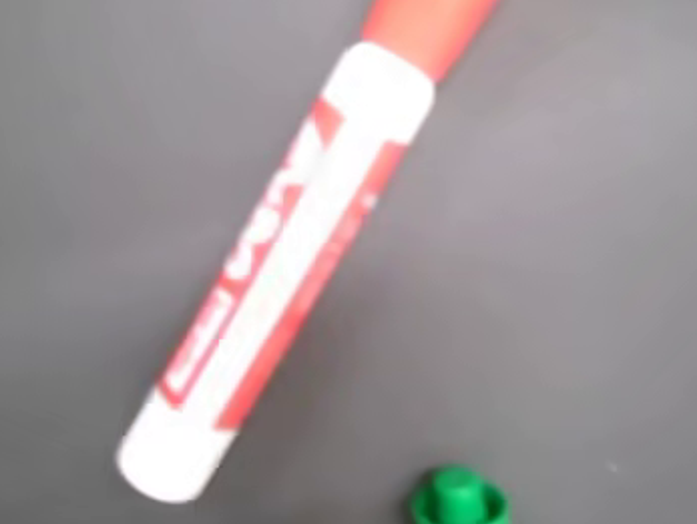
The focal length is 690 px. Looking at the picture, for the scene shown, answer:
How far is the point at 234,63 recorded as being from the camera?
14.3cm

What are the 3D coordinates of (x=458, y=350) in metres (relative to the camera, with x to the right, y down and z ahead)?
(0.024, 0.019, 0.150)

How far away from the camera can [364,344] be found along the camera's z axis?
0.15 m

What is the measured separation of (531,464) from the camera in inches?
6.02

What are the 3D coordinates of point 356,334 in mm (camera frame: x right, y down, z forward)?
(2, 16, 152)

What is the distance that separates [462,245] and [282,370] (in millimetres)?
49

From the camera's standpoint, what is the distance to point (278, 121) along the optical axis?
0.14m

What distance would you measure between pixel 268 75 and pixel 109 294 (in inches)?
2.41

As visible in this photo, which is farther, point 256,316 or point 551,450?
point 551,450

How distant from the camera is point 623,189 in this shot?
0.14m

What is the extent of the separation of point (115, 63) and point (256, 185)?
0.129ft

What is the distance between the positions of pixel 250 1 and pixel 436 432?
0.10 m

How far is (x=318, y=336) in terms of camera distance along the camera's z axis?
0.15m

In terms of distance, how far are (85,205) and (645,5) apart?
12.2 cm

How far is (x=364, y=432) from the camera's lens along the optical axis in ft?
0.51

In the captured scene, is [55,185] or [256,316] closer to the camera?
[256,316]

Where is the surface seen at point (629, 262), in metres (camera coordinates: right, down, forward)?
(0.057, 0.000, 0.141)

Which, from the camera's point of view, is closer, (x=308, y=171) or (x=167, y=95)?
(x=308, y=171)

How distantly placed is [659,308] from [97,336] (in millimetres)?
123

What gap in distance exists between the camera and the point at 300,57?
142 mm

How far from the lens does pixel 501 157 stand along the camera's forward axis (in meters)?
0.14
